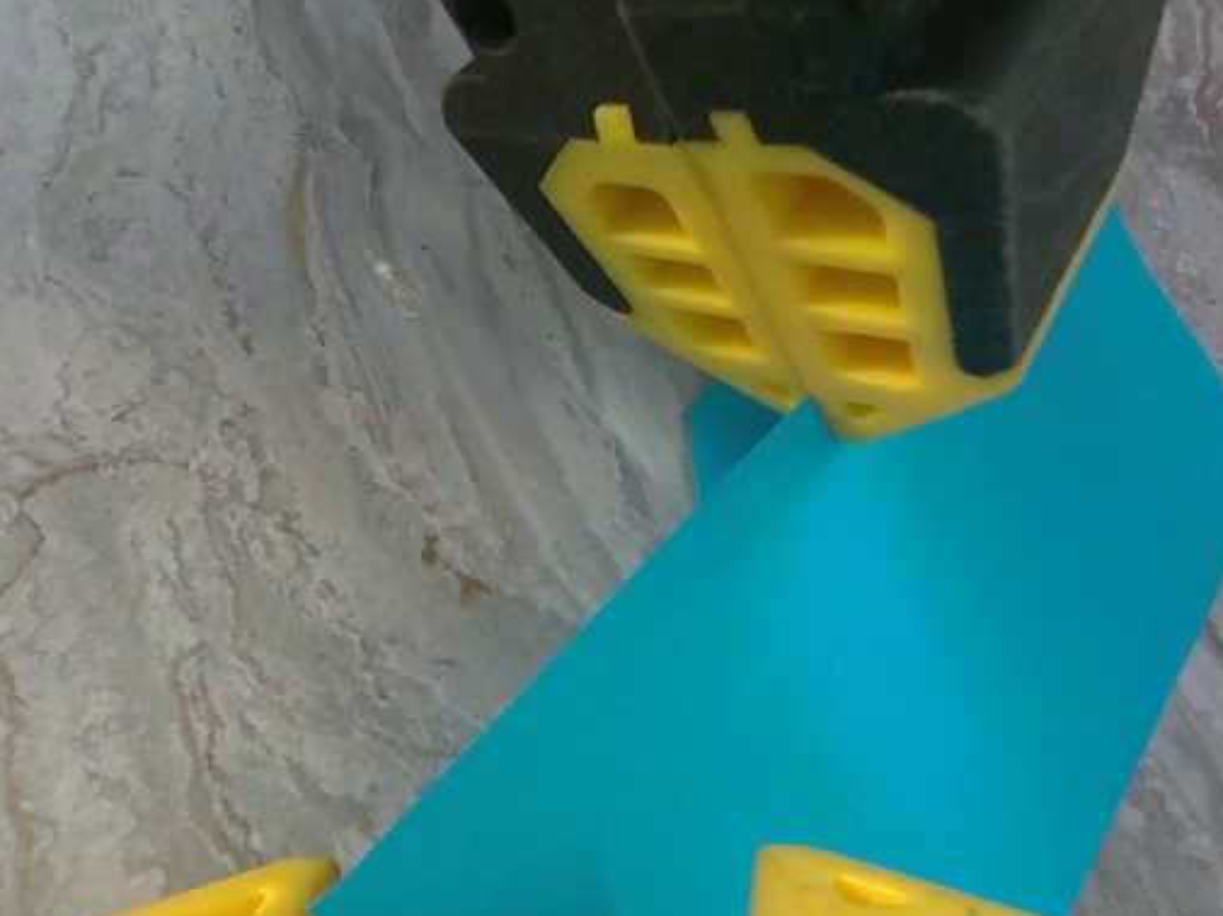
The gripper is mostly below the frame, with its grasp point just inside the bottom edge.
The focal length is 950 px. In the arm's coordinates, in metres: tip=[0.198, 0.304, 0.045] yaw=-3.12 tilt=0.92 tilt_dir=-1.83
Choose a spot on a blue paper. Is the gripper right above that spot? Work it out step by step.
Blue paper: pixel (902, 655)
Going straight down, the gripper lands at: (551, 899)
Error right in the picture ≈ 0.052 m
Error up in the picture ≈ 0.031 m
Picture right, in the arm's axes = (cos(yaw), sin(yaw)) = (cos(-3.12), sin(-3.12)) = (-1.000, -0.022)
Picture up, in the arm's axes = (-sin(yaw), cos(yaw)) = (0.022, -1.000)
Move = error right · picture right + error up · picture up = 0.052 · (-1.000, -0.022) + 0.031 · (0.022, -1.000) = (-0.051, -0.032) m
Goal = tip + move = (0.198, 0.304) + (-0.051, -0.032) = (0.147, 0.272) m
Length of the move = √((-0.051)² + (-0.032)²) = 0.060 m
Lined up (within 0.02 m)? 0.060 ≥ 0.02, so no
